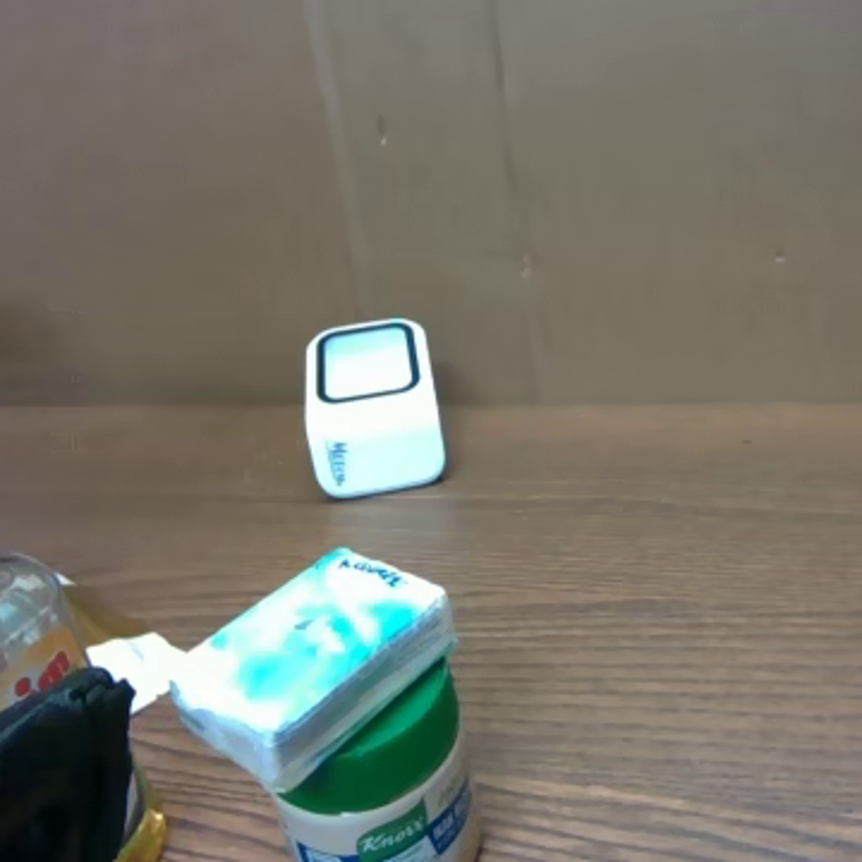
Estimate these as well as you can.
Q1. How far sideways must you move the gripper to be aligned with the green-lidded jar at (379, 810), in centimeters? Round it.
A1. 5 to the left

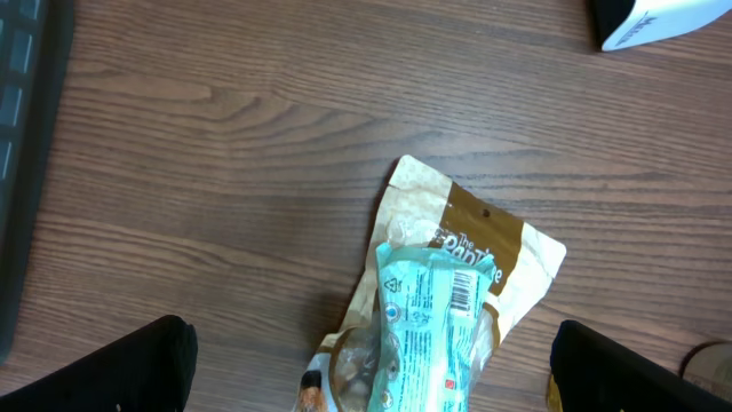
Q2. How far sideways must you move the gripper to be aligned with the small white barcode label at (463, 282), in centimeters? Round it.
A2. 6 to the right

